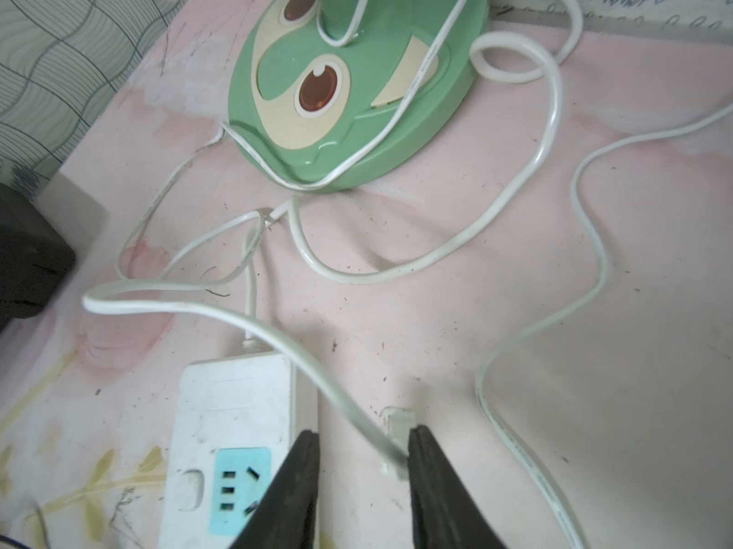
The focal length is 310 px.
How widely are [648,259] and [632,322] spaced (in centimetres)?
3.2

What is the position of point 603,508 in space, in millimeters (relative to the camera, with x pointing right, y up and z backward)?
(99, -91, -132)

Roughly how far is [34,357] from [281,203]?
26.5 cm

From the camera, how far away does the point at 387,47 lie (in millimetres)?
200

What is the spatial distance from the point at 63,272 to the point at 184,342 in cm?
17.1

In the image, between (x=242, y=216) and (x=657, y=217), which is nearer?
(x=657, y=217)

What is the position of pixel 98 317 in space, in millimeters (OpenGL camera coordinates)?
(-233, -35, -261)

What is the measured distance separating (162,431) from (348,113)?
0.778 feet

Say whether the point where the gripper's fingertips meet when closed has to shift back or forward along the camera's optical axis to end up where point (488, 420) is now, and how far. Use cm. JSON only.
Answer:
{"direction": "forward", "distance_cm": 5.8}

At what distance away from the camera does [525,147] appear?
7.53 inches

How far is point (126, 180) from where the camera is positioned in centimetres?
31.3

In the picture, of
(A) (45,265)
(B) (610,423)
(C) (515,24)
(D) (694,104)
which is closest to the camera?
(B) (610,423)

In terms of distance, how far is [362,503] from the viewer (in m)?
0.159

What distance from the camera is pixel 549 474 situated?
0.140m

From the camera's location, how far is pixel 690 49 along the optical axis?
18.0 cm

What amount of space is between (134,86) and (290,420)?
0.434m

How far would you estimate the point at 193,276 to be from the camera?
0.797 feet

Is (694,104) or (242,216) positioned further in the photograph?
(242,216)

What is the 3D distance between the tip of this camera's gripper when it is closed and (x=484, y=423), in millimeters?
85

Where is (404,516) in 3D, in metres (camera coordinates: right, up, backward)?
(0.018, -0.110, -0.151)

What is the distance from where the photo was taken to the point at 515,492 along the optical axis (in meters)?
0.142

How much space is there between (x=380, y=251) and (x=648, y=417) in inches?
5.82

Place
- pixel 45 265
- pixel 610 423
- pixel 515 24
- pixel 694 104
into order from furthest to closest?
pixel 45 265 > pixel 515 24 > pixel 694 104 > pixel 610 423

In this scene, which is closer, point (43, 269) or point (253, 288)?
point (253, 288)

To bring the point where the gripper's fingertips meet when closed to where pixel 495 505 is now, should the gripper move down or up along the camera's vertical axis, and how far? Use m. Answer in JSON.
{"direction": "down", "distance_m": 0.048}

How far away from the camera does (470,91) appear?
0.701ft

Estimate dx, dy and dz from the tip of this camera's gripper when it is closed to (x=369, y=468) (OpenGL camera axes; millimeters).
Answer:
(3, -45, -67)
